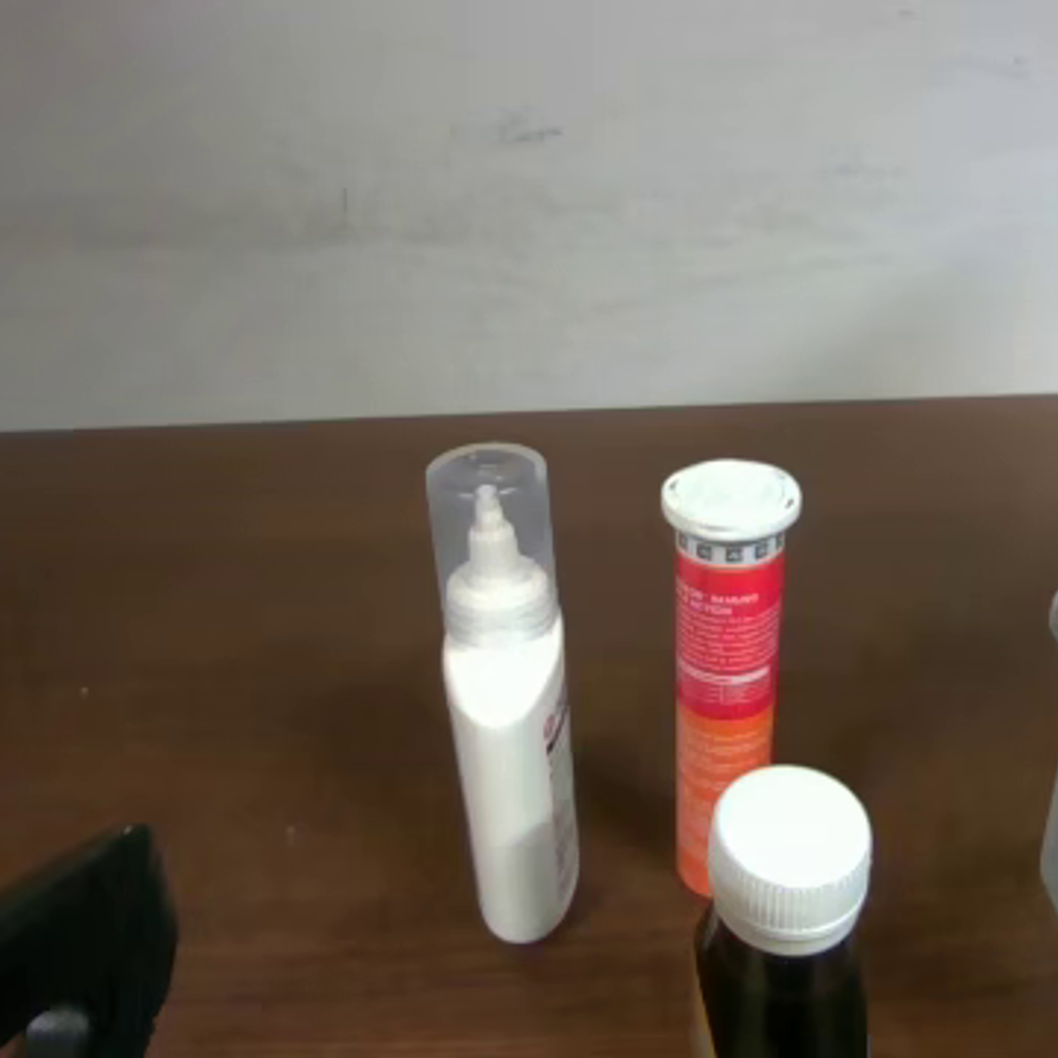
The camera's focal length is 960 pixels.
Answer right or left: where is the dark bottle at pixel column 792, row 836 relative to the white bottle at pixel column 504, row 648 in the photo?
right
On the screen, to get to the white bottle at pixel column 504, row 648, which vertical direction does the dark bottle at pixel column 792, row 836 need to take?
up
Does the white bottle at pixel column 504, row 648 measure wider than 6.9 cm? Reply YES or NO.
NO
